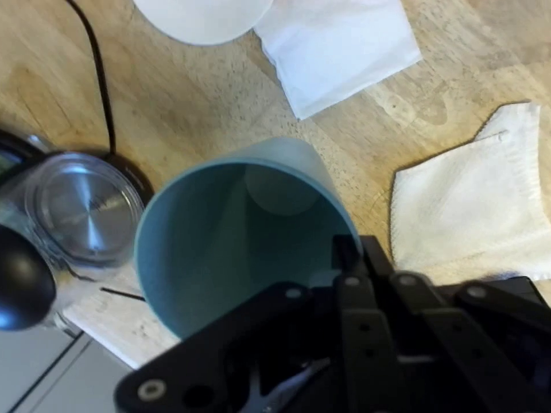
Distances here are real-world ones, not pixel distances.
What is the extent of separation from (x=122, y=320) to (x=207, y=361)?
59.1 cm

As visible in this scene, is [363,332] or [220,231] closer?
[363,332]

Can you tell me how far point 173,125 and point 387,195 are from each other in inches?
10.53

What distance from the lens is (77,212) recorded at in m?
0.486

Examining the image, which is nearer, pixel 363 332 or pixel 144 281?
pixel 363 332

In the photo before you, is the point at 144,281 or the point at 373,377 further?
the point at 144,281

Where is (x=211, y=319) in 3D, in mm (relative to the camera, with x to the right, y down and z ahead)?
(-29, 51, 191)

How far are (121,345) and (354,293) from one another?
61.3 cm

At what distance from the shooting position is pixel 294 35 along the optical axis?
439mm

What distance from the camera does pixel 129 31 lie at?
1.545 feet

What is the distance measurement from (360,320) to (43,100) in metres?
0.539

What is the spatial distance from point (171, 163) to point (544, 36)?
424 millimetres

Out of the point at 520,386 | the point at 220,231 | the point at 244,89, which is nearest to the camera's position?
the point at 520,386

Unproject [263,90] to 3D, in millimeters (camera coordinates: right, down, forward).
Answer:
(-14, -130, 473)

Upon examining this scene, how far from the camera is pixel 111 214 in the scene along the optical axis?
1.636ft

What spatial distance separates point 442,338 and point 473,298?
0.098 feet

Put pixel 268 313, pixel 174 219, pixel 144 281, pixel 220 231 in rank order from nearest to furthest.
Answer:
pixel 268 313 < pixel 144 281 < pixel 174 219 < pixel 220 231

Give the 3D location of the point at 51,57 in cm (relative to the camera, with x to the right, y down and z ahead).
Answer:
(-26.0, -17.4, 49.6)

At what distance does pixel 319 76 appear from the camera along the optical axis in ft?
1.483

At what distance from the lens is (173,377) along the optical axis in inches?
3.47

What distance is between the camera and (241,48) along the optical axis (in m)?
0.460

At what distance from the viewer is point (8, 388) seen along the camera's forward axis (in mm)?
1333

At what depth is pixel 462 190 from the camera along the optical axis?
47.0 centimetres
